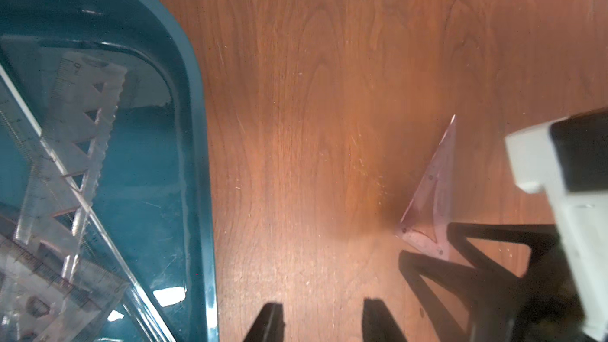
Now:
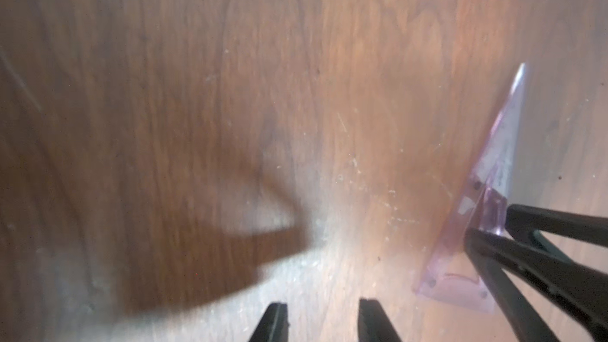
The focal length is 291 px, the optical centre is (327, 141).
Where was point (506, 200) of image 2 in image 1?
[451, 189]
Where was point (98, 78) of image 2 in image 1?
[262, 121]
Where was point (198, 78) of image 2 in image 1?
[295, 121]
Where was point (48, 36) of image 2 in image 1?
[250, 107]
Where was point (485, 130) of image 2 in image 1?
[431, 147]
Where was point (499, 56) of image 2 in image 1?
[435, 109]
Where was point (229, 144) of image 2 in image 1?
[306, 148]
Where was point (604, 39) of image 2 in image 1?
[502, 98]
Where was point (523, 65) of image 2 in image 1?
[454, 115]
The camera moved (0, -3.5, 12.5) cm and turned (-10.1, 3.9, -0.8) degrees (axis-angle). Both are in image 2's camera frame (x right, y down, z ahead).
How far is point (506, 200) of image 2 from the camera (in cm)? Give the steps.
Match in image 1: (451, 189)
Lens distortion: small
Without the rotation = (451, 189) rotated by (10.1, -3.9, 0.8) degrees = (426, 138)
Disparity in x = 426 − 506 = -80 px
Pixels from centre = 426 − 327 = 99 px
Depth = (focal length × move right − pixels from centre × move ahead) / disparity = (291 × 0 − 99 × 12.5) / (-80) = (0 − 1237.5) / (-80) = -1237.5 / (-80) = 15.5 cm
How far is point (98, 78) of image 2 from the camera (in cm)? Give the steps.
Match in image 1: (262, 121)
Lens distortion: small
Without the rotation = (262, 121) rotated by (10.1, -3.9, 0.8) degrees = (239, 66)
Disparity in x = 239 − 98 = 141 px
Pixels from centre = 239 − 327 = -88 px
Depth = (focal length × move right − pixels from centre × move ahead) / disparity = (291 × 0 − (-88) × 12.5) / 141 = (0 − (-1100)) / 141 = 1100 / 141 = 7.8 cm
